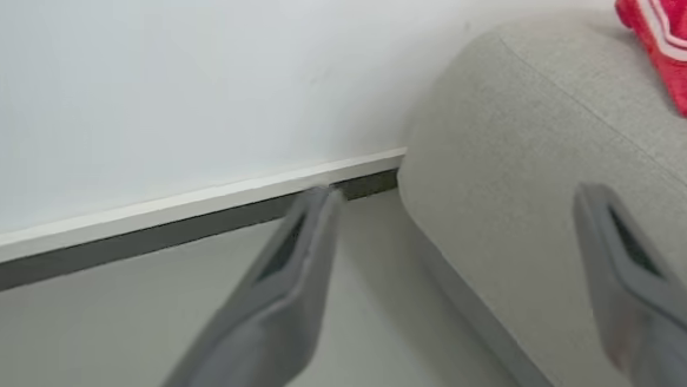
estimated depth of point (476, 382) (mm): 623
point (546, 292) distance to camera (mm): 486
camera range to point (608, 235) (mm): 84
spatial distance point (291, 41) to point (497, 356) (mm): 394
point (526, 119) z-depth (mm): 485
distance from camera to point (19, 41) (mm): 476
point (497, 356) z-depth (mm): 607
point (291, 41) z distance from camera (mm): 595
